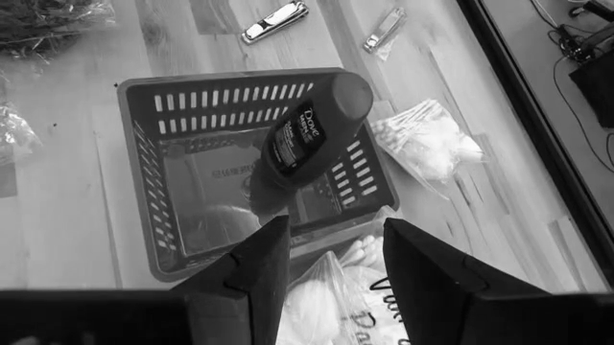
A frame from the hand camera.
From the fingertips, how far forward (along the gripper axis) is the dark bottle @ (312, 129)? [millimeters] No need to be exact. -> 69 millimetres
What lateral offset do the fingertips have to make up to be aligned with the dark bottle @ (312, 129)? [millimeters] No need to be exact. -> left: 8 millimetres
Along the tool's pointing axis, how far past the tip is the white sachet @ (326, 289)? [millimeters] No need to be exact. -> 42 millimetres
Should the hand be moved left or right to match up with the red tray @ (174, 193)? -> left
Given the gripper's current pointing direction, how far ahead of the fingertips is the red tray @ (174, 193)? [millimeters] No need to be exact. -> 100 millimetres
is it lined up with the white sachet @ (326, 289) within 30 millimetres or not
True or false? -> false
